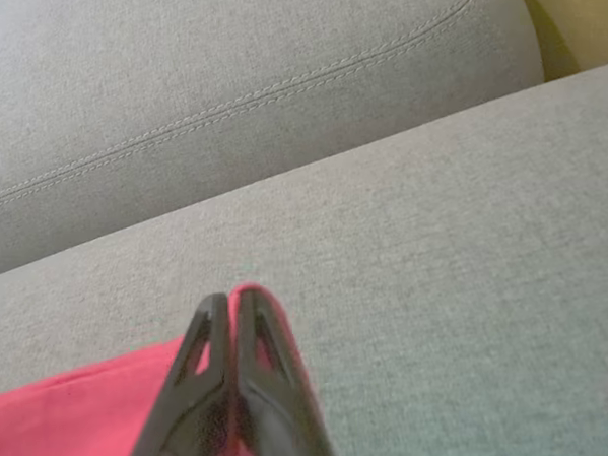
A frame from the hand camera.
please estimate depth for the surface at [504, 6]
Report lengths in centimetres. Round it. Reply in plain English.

From the lens, the surface at [504, 6] is about 35 cm away.

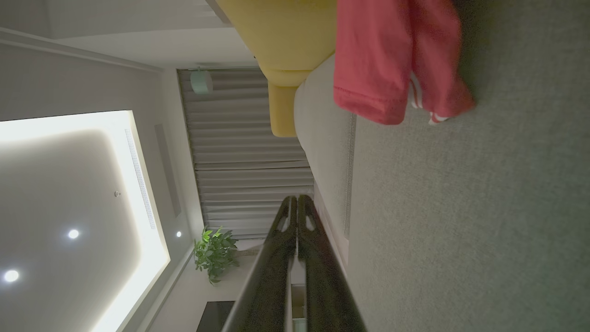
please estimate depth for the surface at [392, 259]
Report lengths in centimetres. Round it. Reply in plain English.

From the lens, the surface at [392, 259] is about 24 cm away.

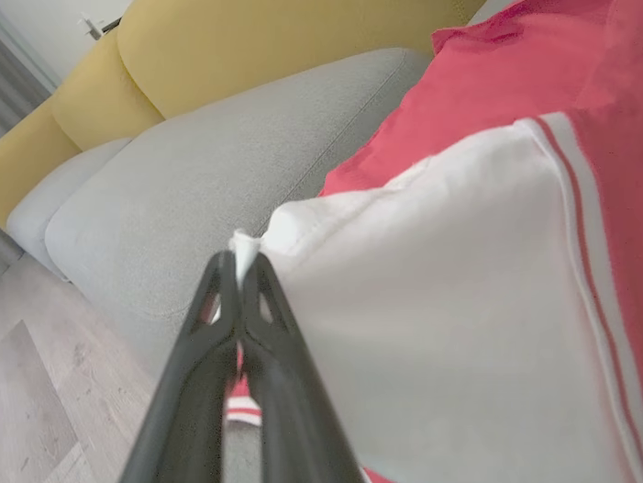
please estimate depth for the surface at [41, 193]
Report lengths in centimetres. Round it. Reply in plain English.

From the lens, the surface at [41, 193] is about 175 cm away.

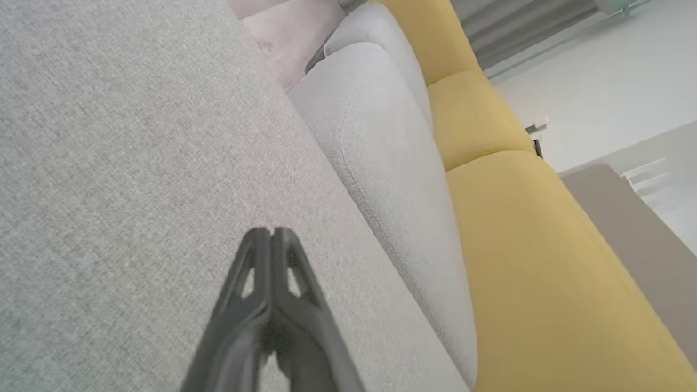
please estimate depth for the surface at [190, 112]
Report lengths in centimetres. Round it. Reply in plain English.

From the lens, the surface at [190, 112] is about 22 cm away.

